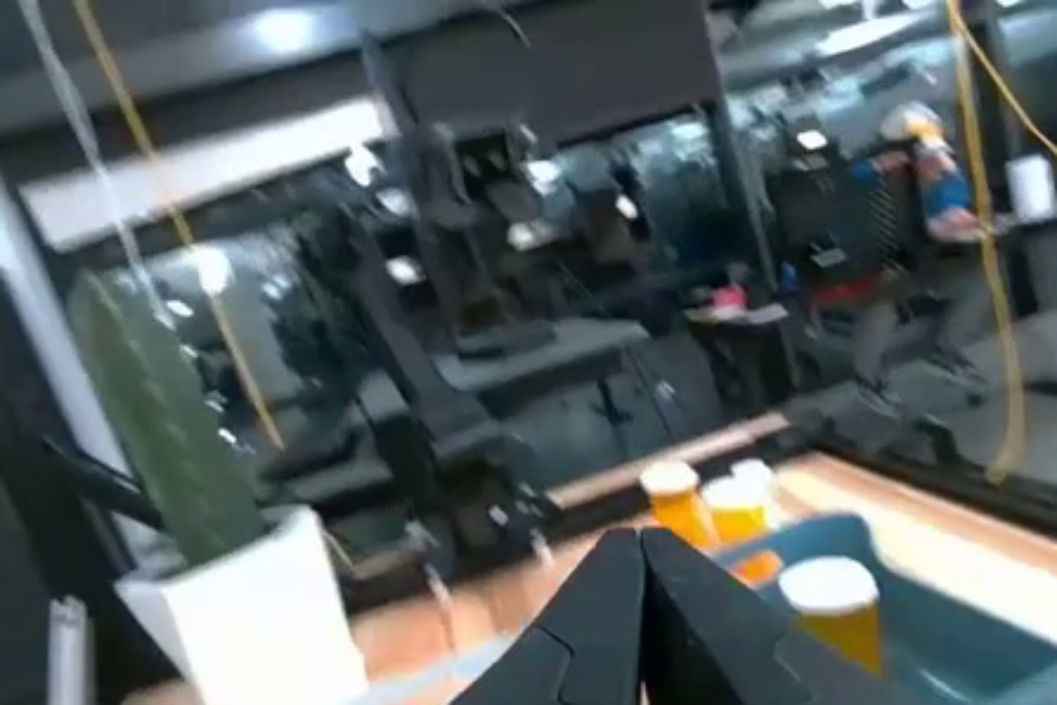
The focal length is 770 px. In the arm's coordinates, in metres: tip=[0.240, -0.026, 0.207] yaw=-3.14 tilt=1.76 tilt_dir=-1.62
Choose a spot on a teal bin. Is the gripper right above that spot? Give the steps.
Teal bin: pixel (970, 663)
Spot straight below the gripper: below the image
Gap right in the image ≈ 0.138 m
Gap up in the image ≈ 0.255 m
Image right, in the arm's axes = (cos(yaw), sin(yaw)) = (cos(-3.14), sin(-3.14)) = (-1.000, -0.002)
Image up, in the arm's axes = (-sin(yaw), cos(yaw)) = (0.002, -1.000)
Move = gap right * image right + gap up * image up = 0.138 * (-1.000, -0.002) + 0.255 * (0.002, -1.000) = (-0.137, -0.255) m
Goal = tip + move = (0.240, -0.026) + (-0.137, -0.255) = (0.103, -0.281) m
Distance to move = sqrt((-0.137)^2 + (-0.255)^2) = 0.289 m
Lined up (within 0.02 m)? 0.289 >= 0.02, so no
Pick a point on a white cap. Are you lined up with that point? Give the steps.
White cap: pixel (828, 587)
Spot straight below the gripper: below the image
Gap right in the image ≈ 0.083 m
Gap up in the image ≈ 0.275 m
Image right, in the arm's axes = (cos(yaw), sin(yaw)) = (cos(-3.14), sin(-3.14)) = (-1.000, -0.002)
Image up, in the arm's axes = (-sin(yaw), cos(yaw)) = (0.002, -1.000)
Move = gap right * image right + gap up * image up = 0.083 * (-1.000, -0.002) + 0.275 * (0.002, -1.000) = (-0.082, -0.275) m
Goal = tip + move = (0.240, -0.026) + (-0.082, -0.275) = (0.158, -0.301) m
Distance to move = sqrt((-0.082)^2 + (-0.275)^2) = 0.287 m
Lined up (within 0.02 m)? 0.287 >= 0.02, so no
